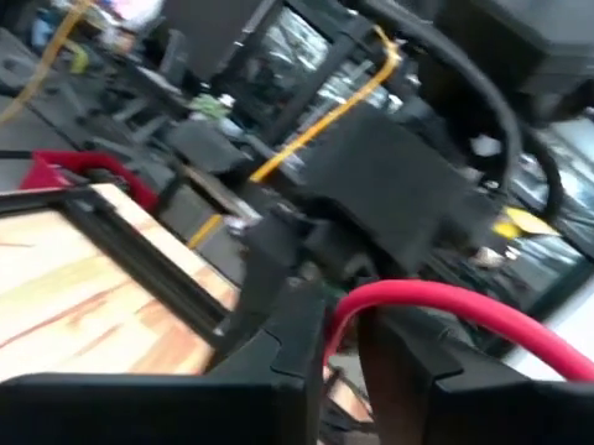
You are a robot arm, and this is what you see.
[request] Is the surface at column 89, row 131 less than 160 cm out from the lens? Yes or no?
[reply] No.
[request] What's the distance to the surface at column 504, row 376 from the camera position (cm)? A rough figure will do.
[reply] Looks like 6 cm.
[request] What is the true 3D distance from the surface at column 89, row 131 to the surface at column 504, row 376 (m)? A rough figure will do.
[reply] It comes to 3.40 m.
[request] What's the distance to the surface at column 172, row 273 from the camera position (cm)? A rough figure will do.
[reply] Approximately 59 cm.
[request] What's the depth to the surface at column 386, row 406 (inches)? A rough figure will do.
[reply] 3 in.
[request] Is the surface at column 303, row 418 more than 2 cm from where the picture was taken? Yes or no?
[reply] Yes.
